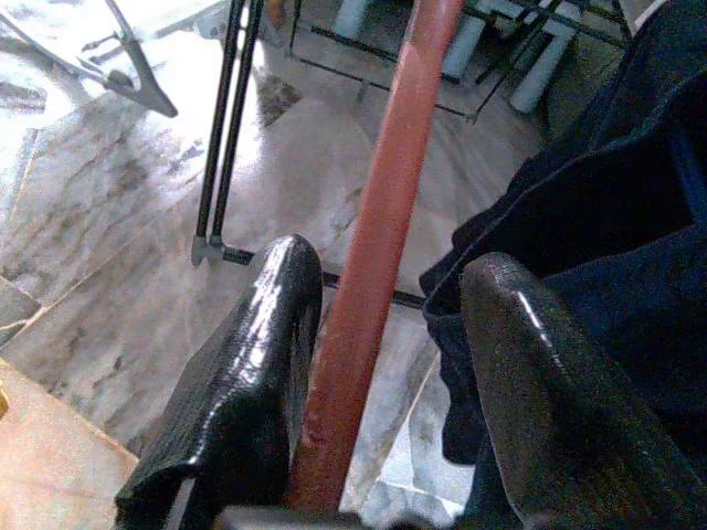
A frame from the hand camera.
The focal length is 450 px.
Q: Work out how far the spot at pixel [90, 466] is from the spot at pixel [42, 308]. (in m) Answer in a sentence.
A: The Euclidean distance from the spot at pixel [90, 466] to the spot at pixel [42, 308] measures 0.260 meters.
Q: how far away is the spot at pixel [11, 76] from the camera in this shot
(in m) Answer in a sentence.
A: In this image, the depth of the spot at pixel [11, 76] is roughly 0.895 meters.
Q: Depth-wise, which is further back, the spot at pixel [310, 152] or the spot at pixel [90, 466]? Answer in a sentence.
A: Between the spot at pixel [310, 152] and the spot at pixel [90, 466], the one lying at greater depth is the spot at pixel [310, 152].
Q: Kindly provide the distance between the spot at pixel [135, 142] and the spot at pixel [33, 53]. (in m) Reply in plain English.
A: Straight-line distance, the spot at pixel [135, 142] to the spot at pixel [33, 53]: 0.302 meters.
